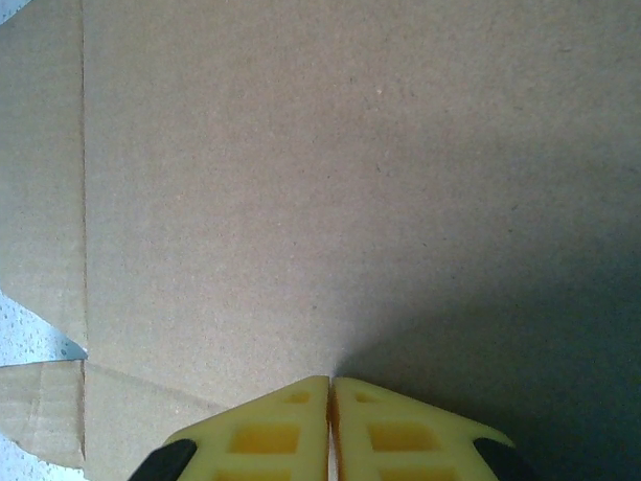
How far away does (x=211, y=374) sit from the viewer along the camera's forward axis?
118 millimetres

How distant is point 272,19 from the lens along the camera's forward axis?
4.19 inches

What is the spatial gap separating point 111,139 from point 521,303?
14.7 cm

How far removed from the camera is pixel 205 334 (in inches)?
4.69

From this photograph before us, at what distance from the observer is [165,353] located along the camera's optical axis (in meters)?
0.130

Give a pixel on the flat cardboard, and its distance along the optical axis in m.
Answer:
[336,179], 0.093 m

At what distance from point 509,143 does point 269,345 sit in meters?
0.072

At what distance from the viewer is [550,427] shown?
70 millimetres

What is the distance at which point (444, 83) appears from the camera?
0.078m

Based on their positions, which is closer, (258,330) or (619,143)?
(619,143)

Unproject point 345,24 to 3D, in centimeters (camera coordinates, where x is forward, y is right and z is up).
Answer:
(9.3, 0.6, 4.9)

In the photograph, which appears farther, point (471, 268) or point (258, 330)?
point (258, 330)

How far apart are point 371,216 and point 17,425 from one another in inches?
8.60

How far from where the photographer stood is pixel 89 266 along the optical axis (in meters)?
0.159

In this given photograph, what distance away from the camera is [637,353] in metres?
0.062

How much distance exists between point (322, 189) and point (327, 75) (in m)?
0.026

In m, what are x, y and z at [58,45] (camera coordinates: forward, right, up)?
(0.175, -0.112, 0.083)

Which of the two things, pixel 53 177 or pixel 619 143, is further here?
pixel 53 177
